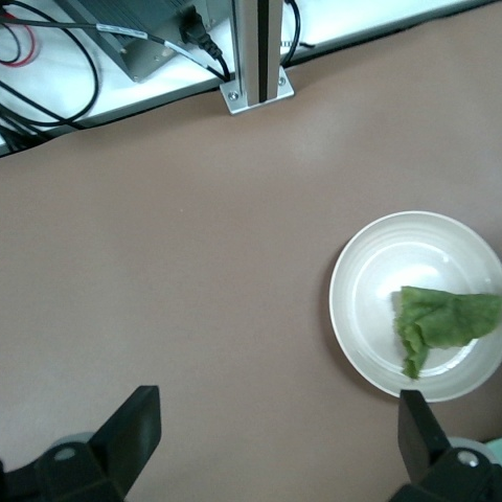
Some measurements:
How far are the tips of the gripper jaws from the beige plate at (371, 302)?
11.2 inches
What side-to-side motion aligns the claw with the lettuce?
6.0 inches right
Determine if the end effector, advanced 6 inches along its pointing direction, would still be short of the lettuce. Write 1 for yes and 0 for no.
1
